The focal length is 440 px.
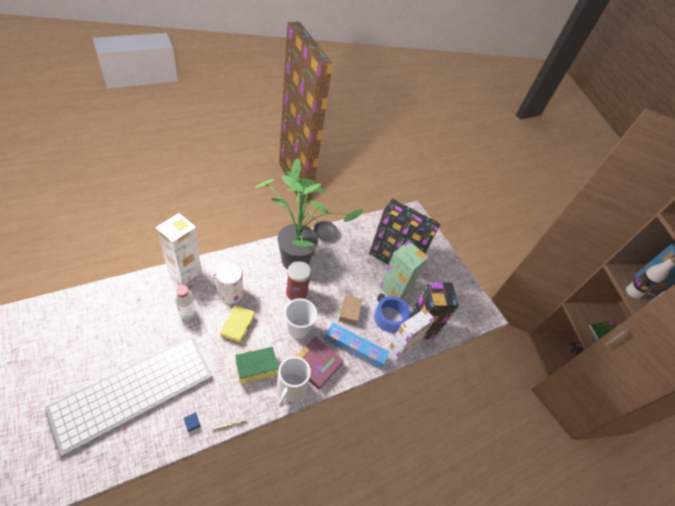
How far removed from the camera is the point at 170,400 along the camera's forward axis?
108.1 cm

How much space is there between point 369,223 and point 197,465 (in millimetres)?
1159

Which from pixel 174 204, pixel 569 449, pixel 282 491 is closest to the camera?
pixel 282 491

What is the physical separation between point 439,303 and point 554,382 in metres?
1.180

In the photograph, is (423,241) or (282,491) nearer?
(423,241)

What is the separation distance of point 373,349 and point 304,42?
1.516 meters

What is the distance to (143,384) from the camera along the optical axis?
108.6cm

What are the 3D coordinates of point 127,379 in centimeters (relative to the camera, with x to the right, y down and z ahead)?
(-52.1, 31.3, 108.9)

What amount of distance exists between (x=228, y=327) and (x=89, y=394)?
0.356 meters

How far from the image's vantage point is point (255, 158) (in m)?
2.837

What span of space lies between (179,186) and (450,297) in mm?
1949

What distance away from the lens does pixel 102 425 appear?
1.014m

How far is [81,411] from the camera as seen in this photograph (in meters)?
1.029

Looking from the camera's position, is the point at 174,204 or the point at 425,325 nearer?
the point at 425,325

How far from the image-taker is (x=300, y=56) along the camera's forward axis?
2.094 metres

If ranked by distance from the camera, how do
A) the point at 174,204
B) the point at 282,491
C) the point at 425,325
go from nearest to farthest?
the point at 425,325, the point at 282,491, the point at 174,204

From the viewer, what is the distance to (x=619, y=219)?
1.664 metres

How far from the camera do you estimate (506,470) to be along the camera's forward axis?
6.170 feet

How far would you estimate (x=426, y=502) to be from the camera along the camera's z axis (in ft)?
5.766

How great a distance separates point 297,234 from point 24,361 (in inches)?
30.08

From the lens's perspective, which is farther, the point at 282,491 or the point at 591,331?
the point at 591,331

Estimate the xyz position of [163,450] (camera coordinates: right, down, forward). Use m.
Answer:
(-0.404, 0.459, 1.016)

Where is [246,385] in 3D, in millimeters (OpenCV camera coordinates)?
(-235, 345, 1137)
